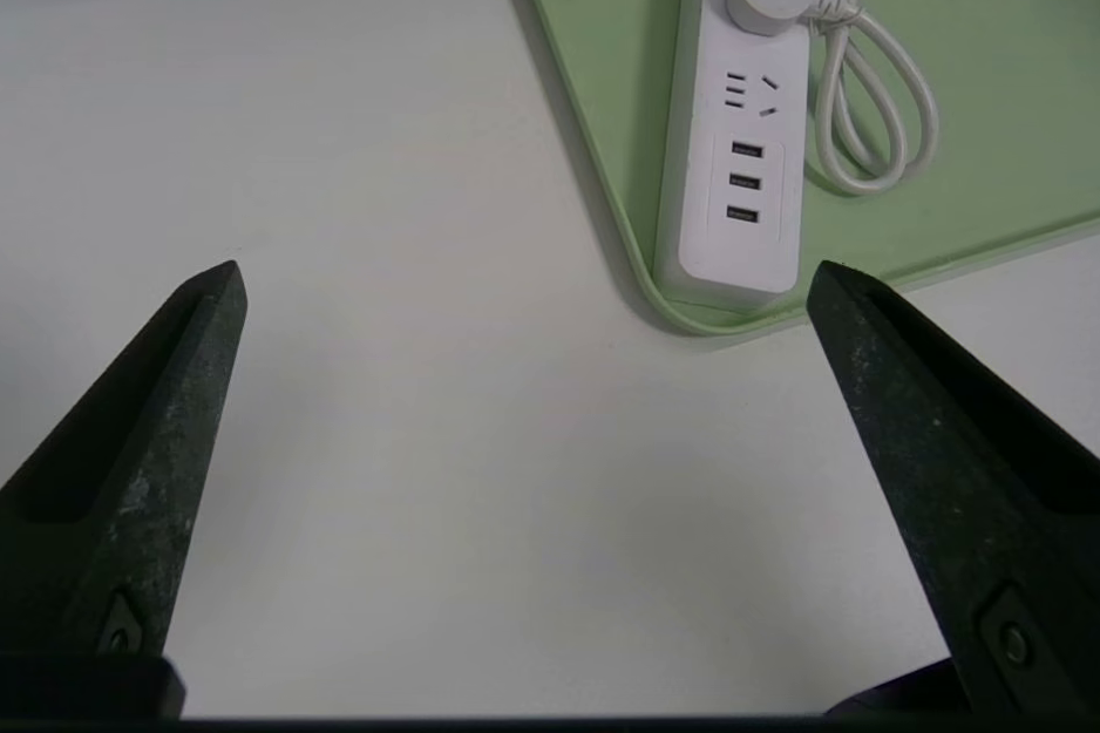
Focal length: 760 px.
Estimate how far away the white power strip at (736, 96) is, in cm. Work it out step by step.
True span ≈ 5.3 cm
Opposite edges: (672, 93), (805, 101)
Apparent span = √((805 - 672)² + (101 - 93)²) = 133 px
Depth = focal length · true span / apparent span = 760 · 5.3 / 133 = 30.3 cm
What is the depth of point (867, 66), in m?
0.323
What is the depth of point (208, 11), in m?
0.337
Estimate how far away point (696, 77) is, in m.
0.310
